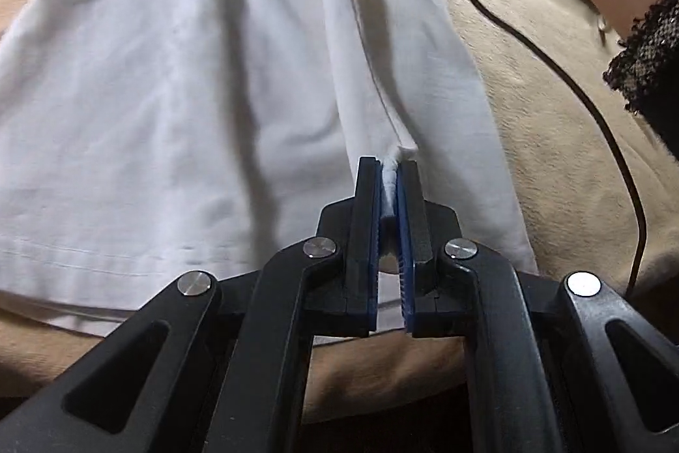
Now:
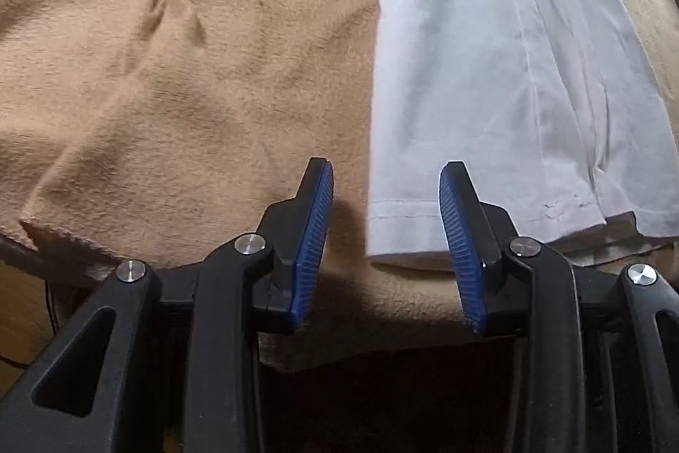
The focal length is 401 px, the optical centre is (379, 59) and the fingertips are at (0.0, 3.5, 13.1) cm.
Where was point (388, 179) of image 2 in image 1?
out of view
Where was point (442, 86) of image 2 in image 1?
[36, 102]
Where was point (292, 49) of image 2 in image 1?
out of view
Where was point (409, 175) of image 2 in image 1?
out of view
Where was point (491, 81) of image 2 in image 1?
[111, 92]
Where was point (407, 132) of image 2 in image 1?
out of view
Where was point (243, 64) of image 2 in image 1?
out of view
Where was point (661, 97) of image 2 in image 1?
[483, 84]
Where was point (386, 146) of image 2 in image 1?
out of view
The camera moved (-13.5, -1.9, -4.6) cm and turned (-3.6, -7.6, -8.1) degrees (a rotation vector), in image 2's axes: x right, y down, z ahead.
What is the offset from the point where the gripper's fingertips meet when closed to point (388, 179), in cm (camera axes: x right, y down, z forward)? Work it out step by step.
Same point in image 1: out of view, so can't triangulate
Depth by eye ~ 13.1 cm
Right of the camera = (x - centre x) * depth / focal length = (388 - 379) * 13.1 / 401 = 0.3 cm
Down from the camera = (y - centre y) * depth / focal length = (179 - 59) * 13.1 / 401 = 3.9 cm
Offset = (right, down, depth) - fingertips = (0.3, 3.9, 13.1) - (0.0, 3.5, 13.1) = (0.3, 0.4, 0.0) cm
Between the fingers? yes
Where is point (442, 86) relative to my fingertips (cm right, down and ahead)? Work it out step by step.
Same point in image 1: (36, 102)
Lens distortion: too large to triangulate
Depth by eye ~ 17.1 cm
Right of the camera = (x - centre x) * depth / focal length = (442 - 379) * 17.1 / 401 = 2.7 cm
Down from the camera = (y - centre y) * depth / focal length = (86 - 59) * 17.1 / 401 = 1.2 cm
Offset = (right, down, depth) - fingertips = (2.7, 1.2, 17.1) - (0.0, 3.5, 13.1) = (2.7, -2.3, 4.0) cm
Between the fingers? no
